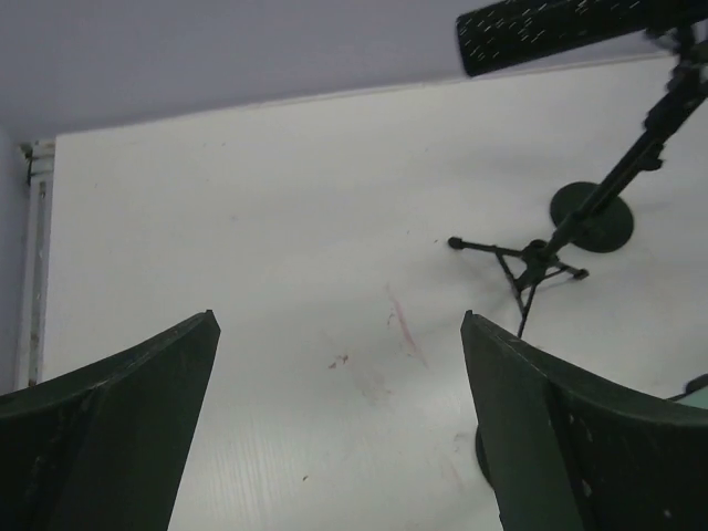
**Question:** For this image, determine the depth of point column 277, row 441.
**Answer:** 43.7 centimetres.

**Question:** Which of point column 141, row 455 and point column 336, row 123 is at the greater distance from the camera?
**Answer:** Point column 336, row 123.

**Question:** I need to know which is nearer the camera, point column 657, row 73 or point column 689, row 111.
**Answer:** Point column 689, row 111.

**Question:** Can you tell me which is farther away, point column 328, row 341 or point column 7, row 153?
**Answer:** Point column 7, row 153.

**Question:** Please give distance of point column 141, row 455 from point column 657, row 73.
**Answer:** 101.4 centimetres.

